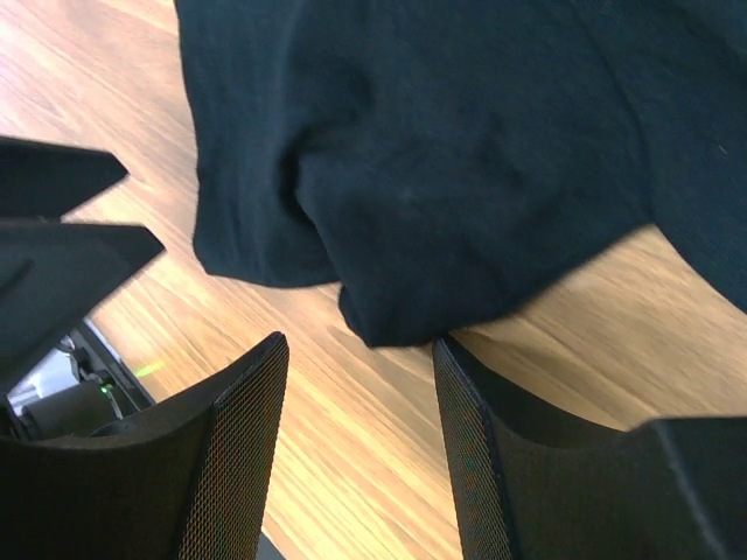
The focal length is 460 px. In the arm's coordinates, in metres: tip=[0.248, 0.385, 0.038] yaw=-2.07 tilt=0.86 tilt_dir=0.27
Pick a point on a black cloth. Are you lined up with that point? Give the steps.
Black cloth: at (437, 154)
Spot straight below the gripper: (370, 337)
Offset right in the picture ~ 0.022 m
Offset up in the picture ~ 0.058 m
Picture right, in the arm's axes = (cos(yaw), sin(yaw)) = (cos(-2.07), sin(-2.07)) = (-0.479, -0.878)
Picture up, in the arm's axes = (-sin(yaw), cos(yaw)) = (0.878, -0.479)
Move = offset right * picture right + offset up * picture up = 0.022 * (-0.479, -0.878) + 0.058 * (0.878, -0.479) = (0.040, -0.047) m
Target = tip + move = (0.248, 0.385) + (0.040, -0.047) = (0.288, 0.338) m
Length of the move = sqrt(0.040**2 + (-0.047)**2) = 0.062 m
Lined up (within 0.02 m)? 0.062 >= 0.02, so no
